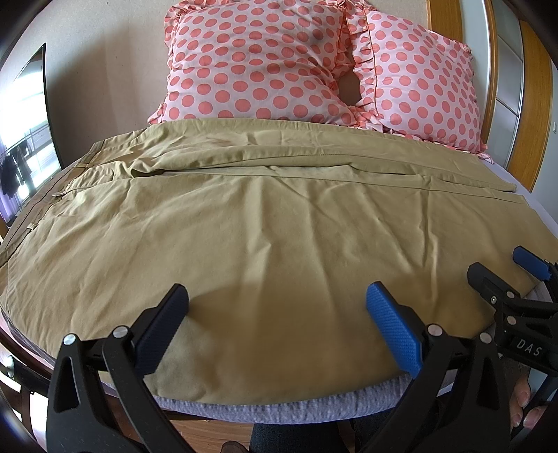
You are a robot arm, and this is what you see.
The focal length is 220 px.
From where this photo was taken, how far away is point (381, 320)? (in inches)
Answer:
3.5 in
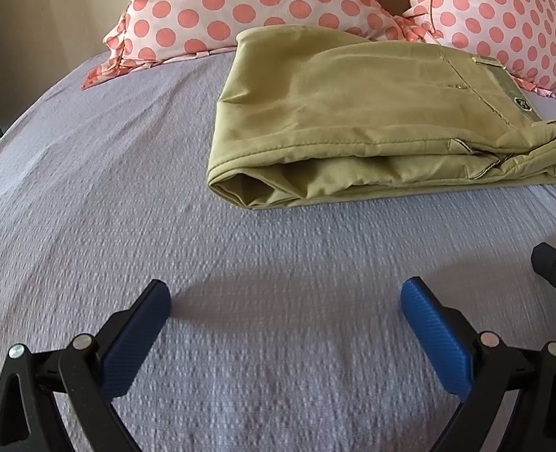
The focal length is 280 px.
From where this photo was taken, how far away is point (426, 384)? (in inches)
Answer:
3.4 in
